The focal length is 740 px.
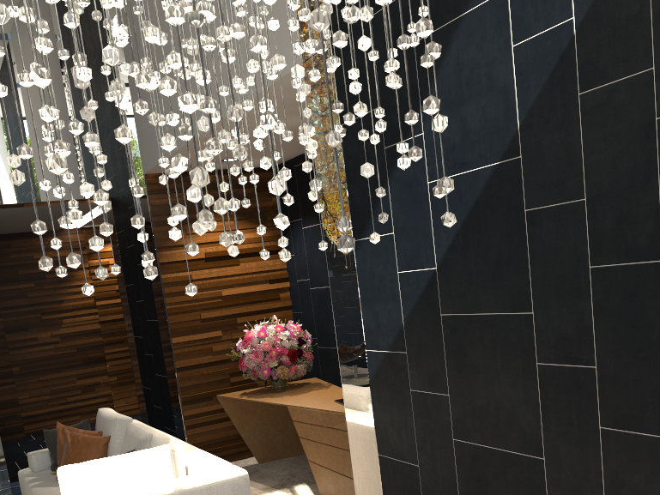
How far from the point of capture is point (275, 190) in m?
2.02

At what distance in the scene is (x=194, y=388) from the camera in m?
6.92

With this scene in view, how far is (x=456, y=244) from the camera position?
3116 mm

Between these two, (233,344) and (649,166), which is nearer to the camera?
(649,166)

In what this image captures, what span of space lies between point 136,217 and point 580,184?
1.45m

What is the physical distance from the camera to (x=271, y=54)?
4.42 metres

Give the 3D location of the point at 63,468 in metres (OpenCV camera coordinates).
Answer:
(-1.44, 1.18, 3.81)

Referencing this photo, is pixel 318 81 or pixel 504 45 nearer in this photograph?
pixel 504 45

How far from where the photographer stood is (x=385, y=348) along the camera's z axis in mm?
3640

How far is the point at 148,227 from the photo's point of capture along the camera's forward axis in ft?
22.9

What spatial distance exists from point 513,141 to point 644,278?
2.39 feet

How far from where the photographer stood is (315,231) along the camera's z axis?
6.90 metres

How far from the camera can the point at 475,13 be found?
9.64 feet

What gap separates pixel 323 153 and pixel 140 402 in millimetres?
5207

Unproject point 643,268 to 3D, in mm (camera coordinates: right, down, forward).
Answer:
(962, 68, 2334)

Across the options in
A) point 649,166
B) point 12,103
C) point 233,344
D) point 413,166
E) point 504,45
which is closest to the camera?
point 649,166

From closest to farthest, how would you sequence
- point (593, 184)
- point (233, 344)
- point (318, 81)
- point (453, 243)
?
point (593, 184)
point (453, 243)
point (318, 81)
point (233, 344)

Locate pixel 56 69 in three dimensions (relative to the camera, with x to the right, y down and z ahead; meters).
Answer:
(-2.78, -1.77, 7.99)

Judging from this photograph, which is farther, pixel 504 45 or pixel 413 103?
pixel 413 103

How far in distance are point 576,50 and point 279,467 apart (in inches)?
195

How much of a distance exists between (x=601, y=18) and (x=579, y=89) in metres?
0.20

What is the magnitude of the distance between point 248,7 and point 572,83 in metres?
2.56

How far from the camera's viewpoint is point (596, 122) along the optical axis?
2477mm
